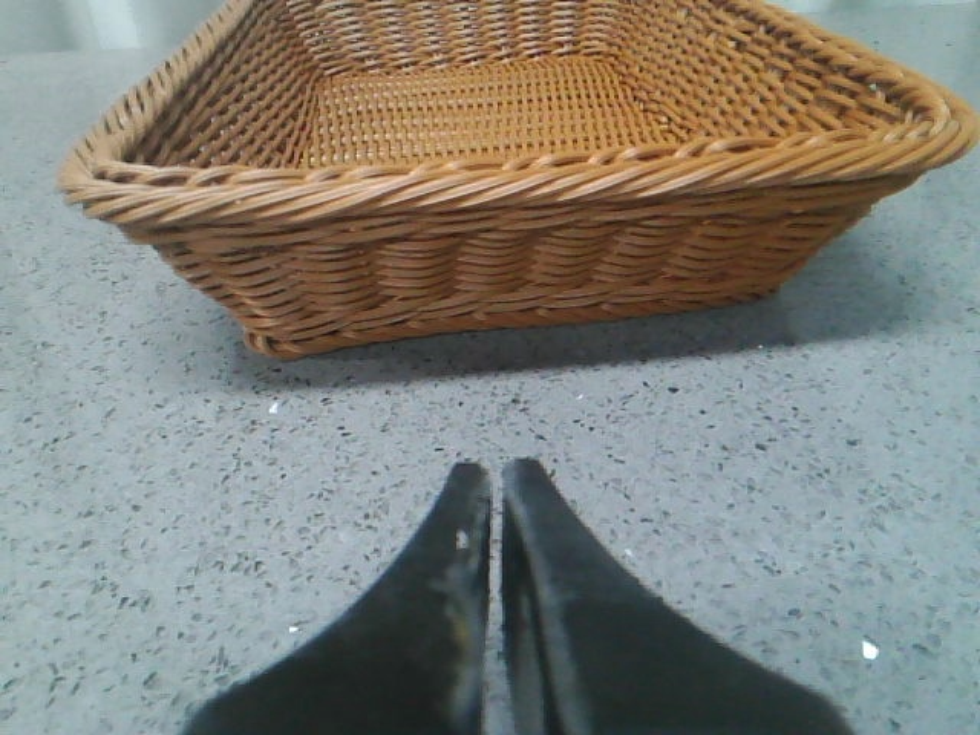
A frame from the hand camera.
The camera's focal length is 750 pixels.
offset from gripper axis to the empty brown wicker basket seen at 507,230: right by 0.006 metres, up by 0.030 metres
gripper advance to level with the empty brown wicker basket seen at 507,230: 0.093 metres
